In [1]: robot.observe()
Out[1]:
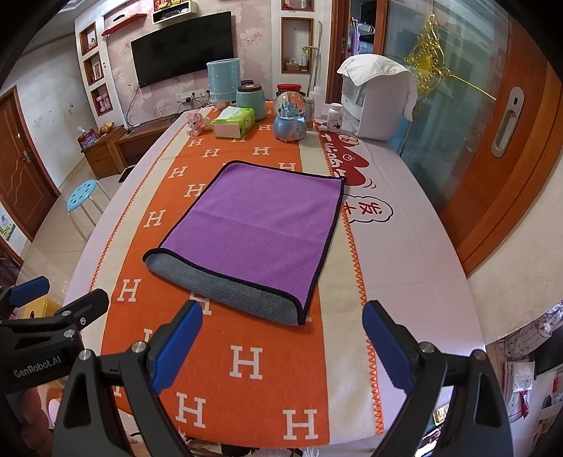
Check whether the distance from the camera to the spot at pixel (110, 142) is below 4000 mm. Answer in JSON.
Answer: {"result": true}
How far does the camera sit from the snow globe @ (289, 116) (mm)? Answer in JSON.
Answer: {"result_mm": 557}
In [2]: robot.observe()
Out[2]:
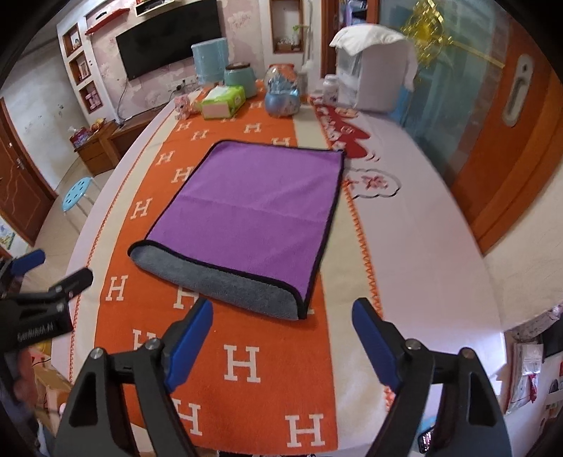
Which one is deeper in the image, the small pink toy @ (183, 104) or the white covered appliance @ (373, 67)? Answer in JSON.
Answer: {"result": "small pink toy"}
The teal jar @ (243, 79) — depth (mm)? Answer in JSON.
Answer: {"result_mm": 565}
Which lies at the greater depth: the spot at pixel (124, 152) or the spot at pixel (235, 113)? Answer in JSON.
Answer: {"result": "spot at pixel (124, 152)"}
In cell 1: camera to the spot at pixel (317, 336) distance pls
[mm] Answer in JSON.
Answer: {"result_mm": 281}
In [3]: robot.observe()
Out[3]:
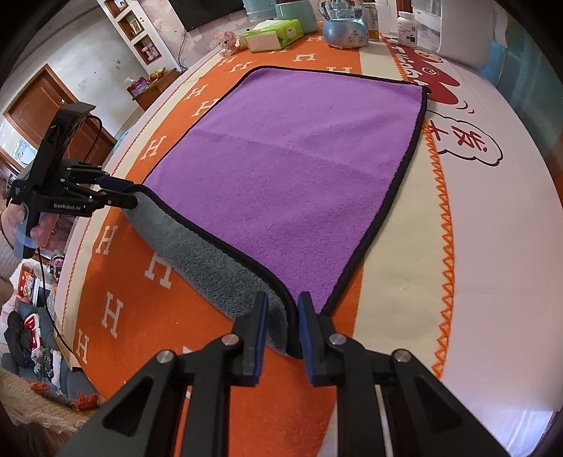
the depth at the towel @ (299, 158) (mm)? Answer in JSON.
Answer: {"result_mm": 195}
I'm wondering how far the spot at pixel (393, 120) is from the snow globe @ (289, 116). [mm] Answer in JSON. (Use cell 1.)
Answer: {"result_mm": 347}
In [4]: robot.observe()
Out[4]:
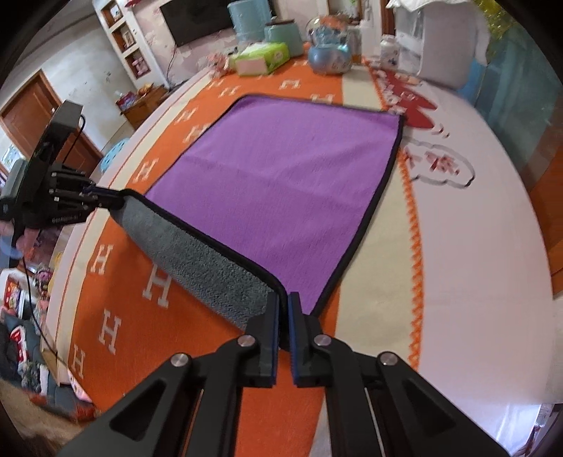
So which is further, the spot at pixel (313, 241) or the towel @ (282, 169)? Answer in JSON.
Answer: {"result": "towel @ (282, 169)"}
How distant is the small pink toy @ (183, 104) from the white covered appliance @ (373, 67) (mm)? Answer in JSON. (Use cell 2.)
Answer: {"result_mm": 601}
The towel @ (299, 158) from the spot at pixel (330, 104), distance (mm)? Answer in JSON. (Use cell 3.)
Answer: {"result_mm": 99}
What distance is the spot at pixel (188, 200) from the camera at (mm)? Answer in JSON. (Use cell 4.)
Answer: {"result_mm": 248}
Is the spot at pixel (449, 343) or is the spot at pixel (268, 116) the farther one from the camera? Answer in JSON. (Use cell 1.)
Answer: {"result": "spot at pixel (268, 116)"}
